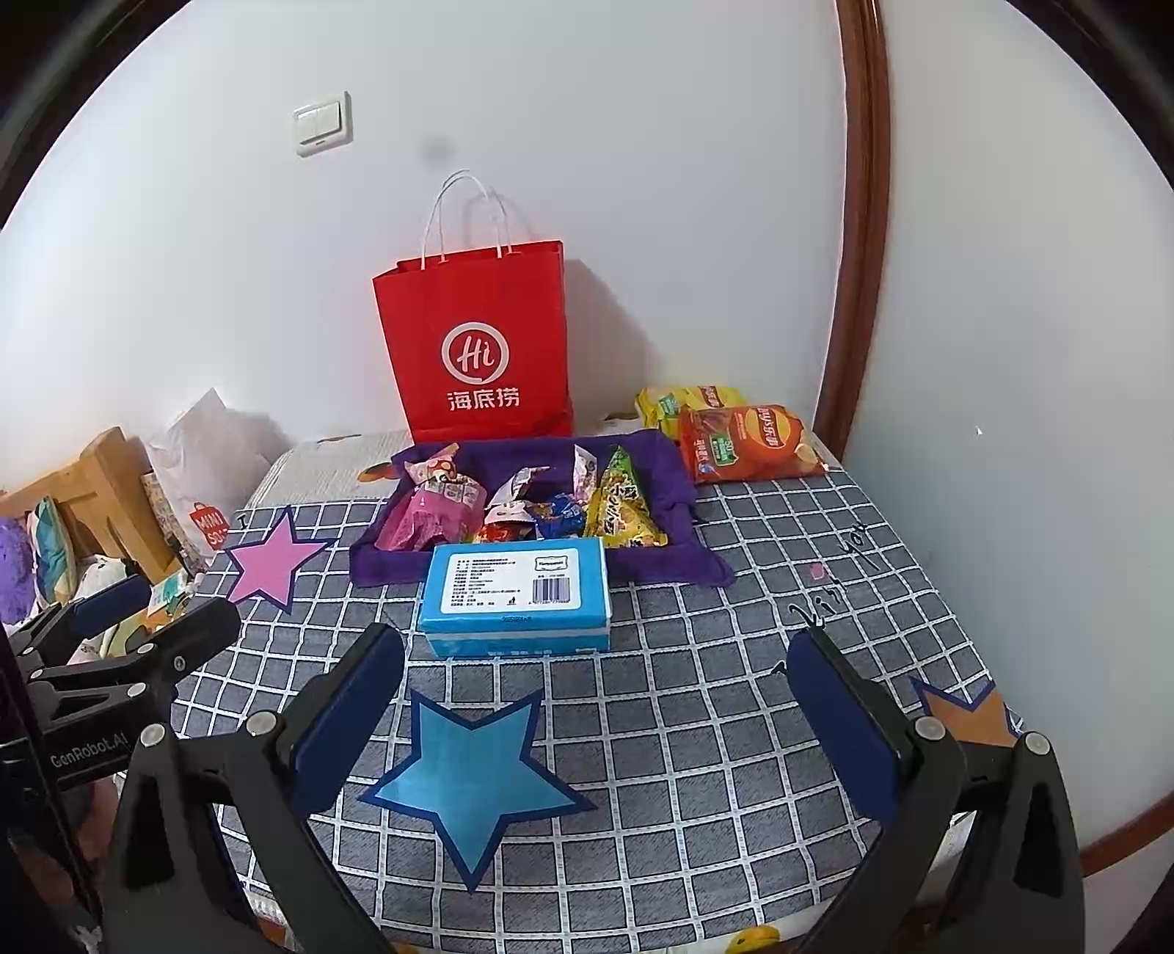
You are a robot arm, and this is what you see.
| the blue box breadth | 9.8 centimetres |
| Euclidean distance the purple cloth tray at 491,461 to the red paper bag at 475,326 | 17.8 centimetres |
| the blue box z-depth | 35.4 centimetres |
